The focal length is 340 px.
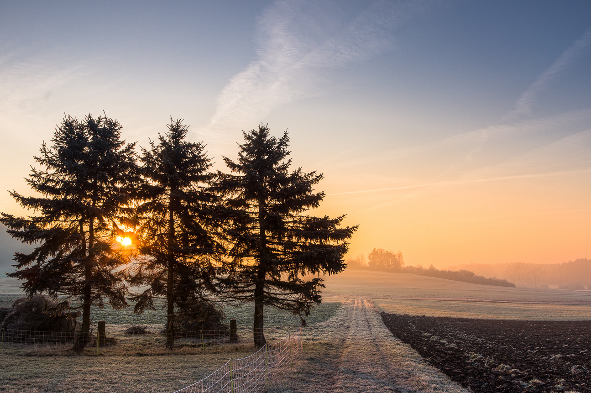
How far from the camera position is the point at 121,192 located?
1774 cm

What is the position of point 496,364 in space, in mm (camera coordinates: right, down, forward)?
(8713, 7348, 14710)

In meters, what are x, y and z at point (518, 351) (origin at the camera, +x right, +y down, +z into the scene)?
(11.91, 8.34, 18.24)

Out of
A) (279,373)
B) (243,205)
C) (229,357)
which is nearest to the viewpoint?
(279,373)

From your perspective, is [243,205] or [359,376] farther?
[243,205]

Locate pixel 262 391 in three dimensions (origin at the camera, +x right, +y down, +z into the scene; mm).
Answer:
(-1032, 6061, 10223)

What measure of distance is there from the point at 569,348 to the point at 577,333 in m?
8.90

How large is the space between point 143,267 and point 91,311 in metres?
21.3

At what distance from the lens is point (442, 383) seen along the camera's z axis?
11.6 metres

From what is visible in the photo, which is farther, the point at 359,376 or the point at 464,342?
the point at 464,342

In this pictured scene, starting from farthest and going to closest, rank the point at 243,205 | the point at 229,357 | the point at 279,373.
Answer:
the point at 243,205 → the point at 229,357 → the point at 279,373

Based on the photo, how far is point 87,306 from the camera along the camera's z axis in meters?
17.0

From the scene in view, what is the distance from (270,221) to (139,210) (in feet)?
23.2

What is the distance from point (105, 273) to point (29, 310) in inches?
264

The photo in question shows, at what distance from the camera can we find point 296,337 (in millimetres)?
19852

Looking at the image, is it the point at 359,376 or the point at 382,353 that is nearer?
the point at 359,376

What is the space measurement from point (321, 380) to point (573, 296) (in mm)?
93897

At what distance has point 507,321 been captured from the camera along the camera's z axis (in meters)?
35.2

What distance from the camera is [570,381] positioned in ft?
40.2

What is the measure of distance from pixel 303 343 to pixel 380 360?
5203 mm

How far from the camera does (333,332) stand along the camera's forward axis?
23826mm

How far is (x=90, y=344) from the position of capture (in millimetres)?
18097

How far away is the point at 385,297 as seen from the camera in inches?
2655
